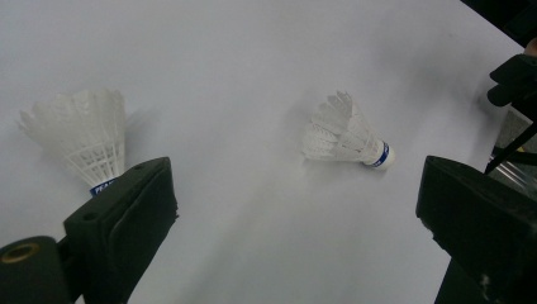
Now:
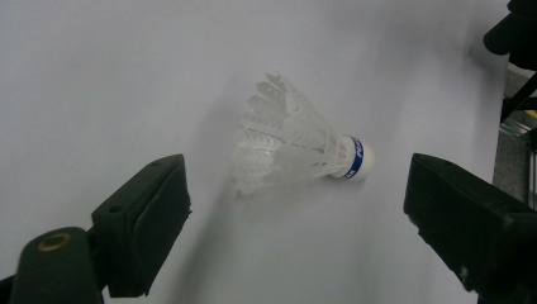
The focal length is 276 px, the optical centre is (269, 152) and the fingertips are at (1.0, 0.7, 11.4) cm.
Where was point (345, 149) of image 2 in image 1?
[377, 146]
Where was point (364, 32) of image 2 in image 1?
[401, 72]
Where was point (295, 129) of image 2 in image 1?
[347, 130]
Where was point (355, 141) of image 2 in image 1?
[384, 143]
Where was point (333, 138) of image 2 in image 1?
[372, 137]
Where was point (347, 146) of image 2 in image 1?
[379, 145]
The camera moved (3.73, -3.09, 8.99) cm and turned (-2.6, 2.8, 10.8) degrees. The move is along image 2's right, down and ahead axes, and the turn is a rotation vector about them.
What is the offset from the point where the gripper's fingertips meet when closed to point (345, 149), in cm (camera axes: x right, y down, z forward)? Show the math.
Same point in image 1: (377, 146)
Lens distortion: small
Corrected for the turn = (377, 146) rotated by (2.6, -2.8, -10.8) degrees = (358, 115)
Parallax in y = 115 − 149 = -34 px
Pixels from centre = 115 − 152 = -37 px
Depth = (focal length × move down − pixels from centre × move ahead) ÷ parallax = (276 × (-3.09) − (-37) × 8.99) ÷ (-34) = (-852.84 − (-332.63)) ÷ (-34) = -520.21 ÷ (-34) = 15.3 cm
Right of the camera = (x − centre x) × depth ÷ focal length = (345 − 269) × 15.3 ÷ 276 = 4.2 cm
Down from the camera = (y − centre y) × depth ÷ focal length = (149 − 152) × 15.3 ÷ 276 = -0.2 cm
Offset = (right, down, depth) − fingertips = (4.2, -0.2, 15.3) − (1.0, 0.7, 11.4) = (3.2, -0.9, 3.9) cm
Is that point where the fingertips would close? no
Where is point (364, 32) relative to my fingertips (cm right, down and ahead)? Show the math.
Same point in image 1: (401, 72)
Lens distortion: small
Corrected for the turn = (401, 72) rotated by (2.6, -2.8, -10.8) degrees = (369, 38)
Parallax in y = 38 − 32 = 6 px, too small to triangulate
Depth ≈ 23.1 cm
Right of the camera = (x − centre x) × depth ÷ focal length = (364 − 269) × 23.1 ÷ 276 = 8.0 cm
Down from the camera = (y − centre y) × depth ÷ focal length = (32 − 152) × 23.1 ÷ 276 = -10.0 cm
Offset = (right, down, depth) − fingertips = (8.0, -10.0, 23.1) − (1.0, 0.7, 11.4) = (7.0, -10.7, 11.7) cm
Is that point where the fingertips would close? no
